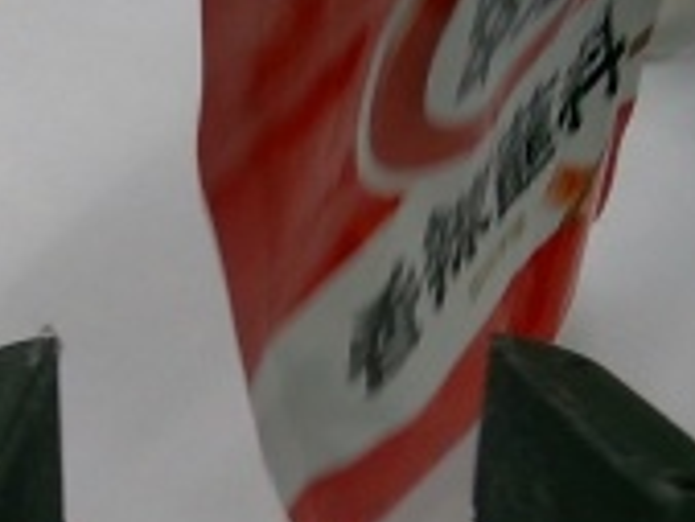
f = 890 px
The image puts point (x=647, y=207) at a depth of 368 millimetres.
Point (x=84, y=507) sits 263 millimetres from the camera.
Along the optical axis, point (x=117, y=195) is offset behind point (x=429, y=261) by 177 millimetres.
Seen from the camera, of point (x=396, y=67) and point (x=331, y=384) the further one is point (x=331, y=384).
Looking through the camera, point (x=405, y=191) is about 167 millimetres away.
A string stretched from point (x=647, y=207) to point (x=331, y=384) would measure 227 millimetres.
